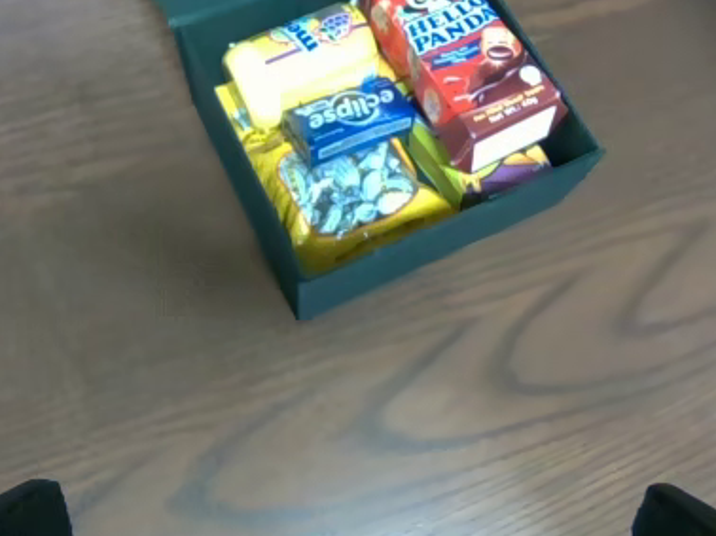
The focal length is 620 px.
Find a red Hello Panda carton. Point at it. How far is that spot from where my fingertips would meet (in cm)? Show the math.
Where the fingertips would meet: at (340, 516), depth ≈ 9.5 cm
Red Hello Panda carton: at (489, 99), depth ≈ 34.8 cm
Forward = object depth - fingertip depth = 34.8 - 9.5 = 25.3 cm
Right of the fingertips ≈ 8.2 cm
Down from the fingertips ≈ -14.7 cm
Total distance = √(forward² + right² + down²) = √(25.3² + 8.2² + (-14.7)²) = 30.4 cm
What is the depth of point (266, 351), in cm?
39.5
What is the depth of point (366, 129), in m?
0.382
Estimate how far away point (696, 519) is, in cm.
8.0
